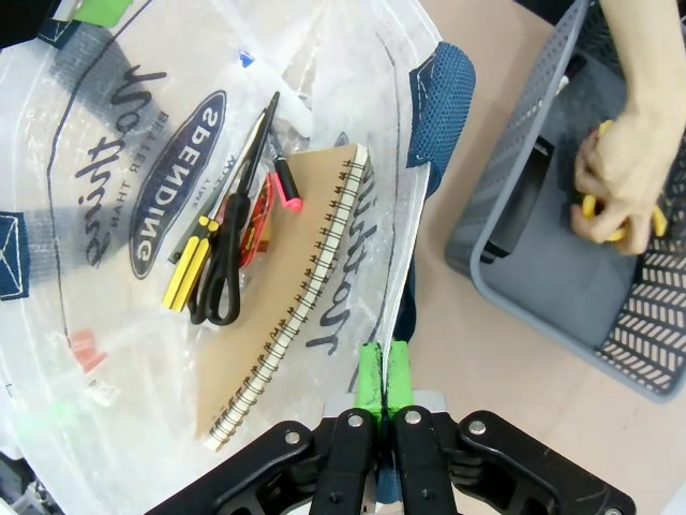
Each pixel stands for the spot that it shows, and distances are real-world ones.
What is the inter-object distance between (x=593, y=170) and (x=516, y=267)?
0.402 ft

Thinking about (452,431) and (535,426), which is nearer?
(452,431)

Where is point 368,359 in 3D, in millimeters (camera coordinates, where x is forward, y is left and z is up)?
(132, -9, -33)

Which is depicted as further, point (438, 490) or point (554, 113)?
point (554, 113)

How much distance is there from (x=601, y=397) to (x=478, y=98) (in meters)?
0.386

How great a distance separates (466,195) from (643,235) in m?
0.175

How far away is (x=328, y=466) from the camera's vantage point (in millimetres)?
83

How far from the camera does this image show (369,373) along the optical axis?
12.6 centimetres

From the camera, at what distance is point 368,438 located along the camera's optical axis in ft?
0.304

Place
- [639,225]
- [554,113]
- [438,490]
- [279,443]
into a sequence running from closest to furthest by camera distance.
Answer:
[438,490], [279,443], [639,225], [554,113]

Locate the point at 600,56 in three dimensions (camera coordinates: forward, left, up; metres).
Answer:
(0.329, -0.298, 0.242)

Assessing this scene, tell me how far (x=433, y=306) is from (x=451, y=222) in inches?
3.22

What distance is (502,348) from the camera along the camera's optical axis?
37.2cm

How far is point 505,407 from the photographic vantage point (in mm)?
376

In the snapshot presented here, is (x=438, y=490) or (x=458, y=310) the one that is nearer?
(x=438, y=490)

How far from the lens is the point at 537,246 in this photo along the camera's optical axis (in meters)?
0.353

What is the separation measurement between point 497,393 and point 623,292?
18.6 centimetres

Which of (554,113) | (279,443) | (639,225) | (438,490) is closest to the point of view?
(438,490)

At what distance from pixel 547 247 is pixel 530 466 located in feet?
1.081

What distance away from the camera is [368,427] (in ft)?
0.318

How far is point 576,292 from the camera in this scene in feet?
1.176

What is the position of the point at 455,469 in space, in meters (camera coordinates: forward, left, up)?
(0.092, -0.030, -0.055)

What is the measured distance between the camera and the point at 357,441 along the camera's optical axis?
9.1 centimetres
